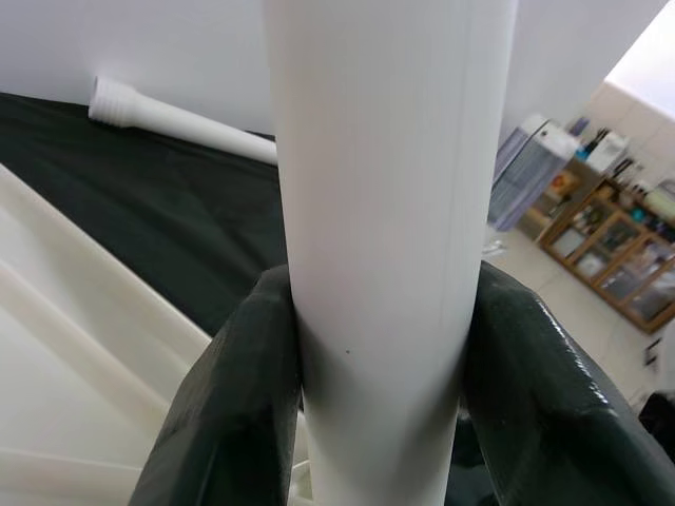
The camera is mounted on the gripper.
### From the camera's point of view, which is nearer: pixel (195,306) or pixel (244,319)? Return JSON.
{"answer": "pixel (244,319)"}

### What's the camera's distance to pixel (462,59) (cm)? Return JSON.
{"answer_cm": 5.8}

### Depth ordering question: pixel (362,156) in front of pixel (47,290) relative to the camera? Return JSON.
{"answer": true}

